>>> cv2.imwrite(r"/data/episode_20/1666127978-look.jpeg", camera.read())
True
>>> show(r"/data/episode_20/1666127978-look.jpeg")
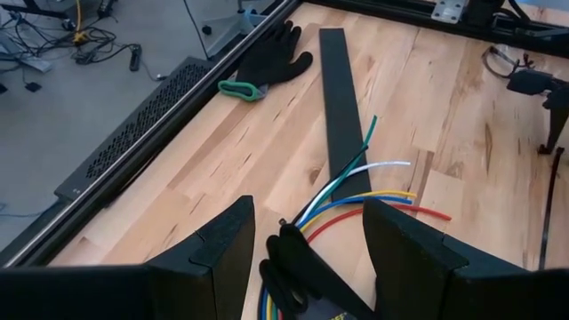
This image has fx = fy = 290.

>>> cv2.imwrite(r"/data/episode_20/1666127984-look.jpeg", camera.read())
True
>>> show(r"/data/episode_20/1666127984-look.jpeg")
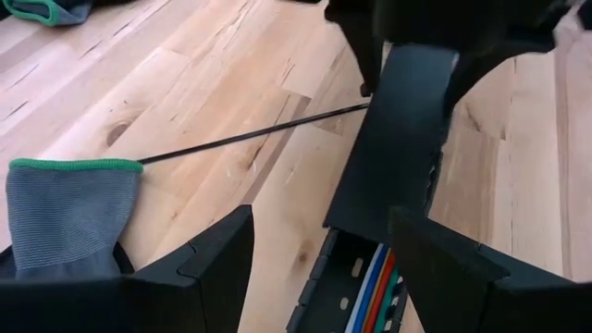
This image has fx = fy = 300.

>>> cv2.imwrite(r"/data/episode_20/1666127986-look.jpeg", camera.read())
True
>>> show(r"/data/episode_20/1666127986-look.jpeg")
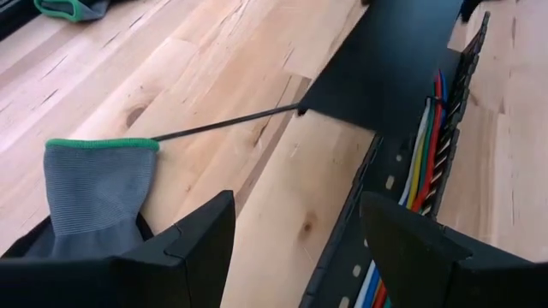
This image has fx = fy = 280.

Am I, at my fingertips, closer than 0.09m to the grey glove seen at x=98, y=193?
No
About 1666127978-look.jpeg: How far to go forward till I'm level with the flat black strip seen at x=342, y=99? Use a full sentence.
The fingertips would draw level with the flat black strip seen at x=342, y=99 after a forward move of 0.386m.
